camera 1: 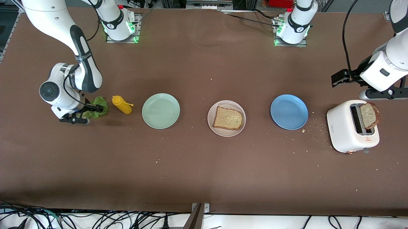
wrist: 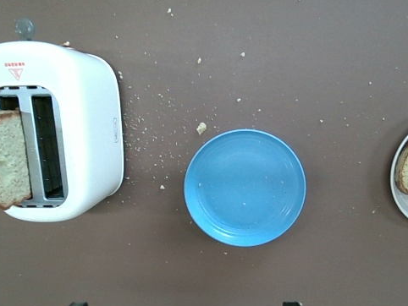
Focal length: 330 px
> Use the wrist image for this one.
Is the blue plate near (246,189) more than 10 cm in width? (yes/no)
yes
